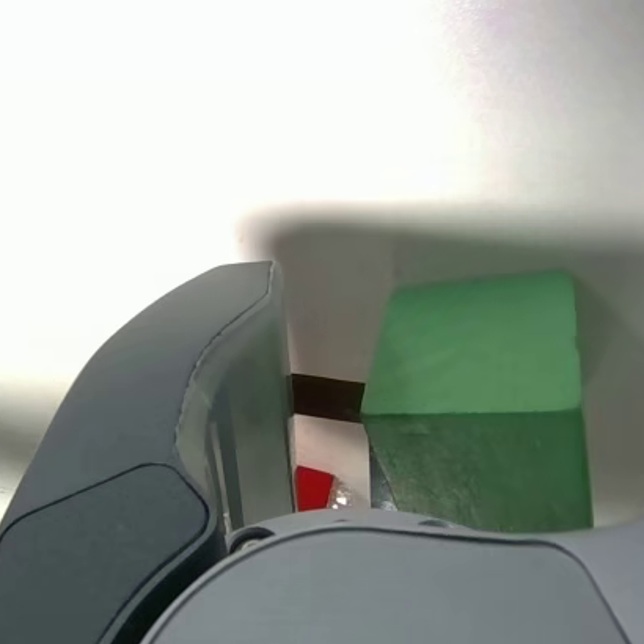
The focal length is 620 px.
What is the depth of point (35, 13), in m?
0.127
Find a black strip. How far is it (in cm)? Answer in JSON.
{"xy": [322, 398], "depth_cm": 18.2}
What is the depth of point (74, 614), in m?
0.061
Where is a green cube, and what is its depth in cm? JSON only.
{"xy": [473, 398], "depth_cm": 11.2}
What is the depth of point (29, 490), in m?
0.074
